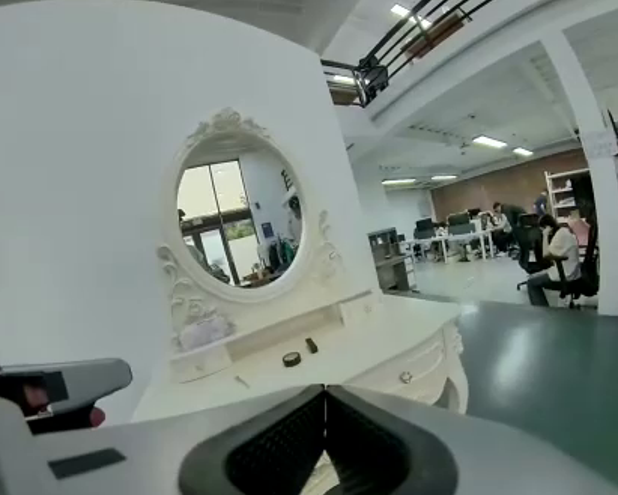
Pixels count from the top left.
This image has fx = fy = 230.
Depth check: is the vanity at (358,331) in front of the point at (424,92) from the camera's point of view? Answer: yes
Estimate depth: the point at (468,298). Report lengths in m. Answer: roughly 2.570 m
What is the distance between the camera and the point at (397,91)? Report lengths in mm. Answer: roughly 2448 mm
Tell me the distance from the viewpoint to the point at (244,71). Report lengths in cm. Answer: roughly 83.6 cm
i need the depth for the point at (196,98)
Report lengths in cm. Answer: roughly 74.9 cm
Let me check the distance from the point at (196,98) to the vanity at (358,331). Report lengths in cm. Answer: roughly 100.6 cm
